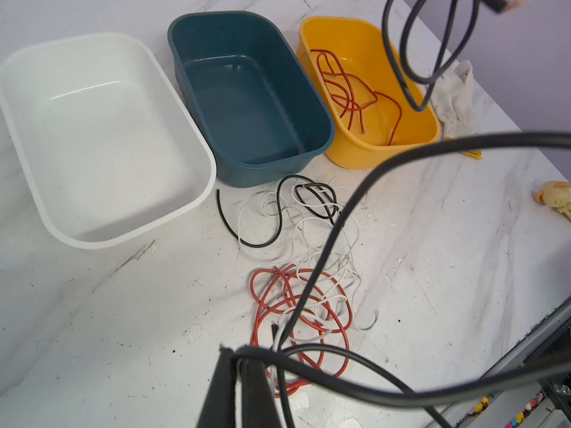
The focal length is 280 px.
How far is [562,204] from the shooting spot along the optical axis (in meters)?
0.516

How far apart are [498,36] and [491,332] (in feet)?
1.913

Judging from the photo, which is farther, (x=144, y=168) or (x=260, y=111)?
(x=260, y=111)

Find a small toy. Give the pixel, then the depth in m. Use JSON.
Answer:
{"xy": [553, 194], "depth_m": 0.517}

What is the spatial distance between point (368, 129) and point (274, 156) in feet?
0.584

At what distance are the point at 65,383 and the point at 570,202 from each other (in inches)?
28.30

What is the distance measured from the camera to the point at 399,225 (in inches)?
16.54

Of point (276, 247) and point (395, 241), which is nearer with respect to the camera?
point (276, 247)

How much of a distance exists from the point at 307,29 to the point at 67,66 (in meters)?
0.347

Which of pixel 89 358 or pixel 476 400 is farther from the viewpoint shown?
pixel 476 400

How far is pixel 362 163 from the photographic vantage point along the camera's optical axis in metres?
0.409

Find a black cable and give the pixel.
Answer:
(498, 140)

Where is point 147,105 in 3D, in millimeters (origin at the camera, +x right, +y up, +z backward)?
(-185, 136, -350)

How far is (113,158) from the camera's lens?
1.022 ft

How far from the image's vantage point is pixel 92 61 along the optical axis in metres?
0.313

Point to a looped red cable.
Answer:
(346, 84)

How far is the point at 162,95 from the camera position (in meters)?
0.321

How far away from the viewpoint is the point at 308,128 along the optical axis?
39.8 centimetres

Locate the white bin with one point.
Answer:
[106, 241]

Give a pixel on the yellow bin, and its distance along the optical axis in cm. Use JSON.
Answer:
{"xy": [367, 153], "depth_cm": 38.5}

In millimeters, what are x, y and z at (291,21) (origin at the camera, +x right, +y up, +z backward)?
(9, 346, -540)

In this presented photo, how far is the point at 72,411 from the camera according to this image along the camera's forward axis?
0.219 m
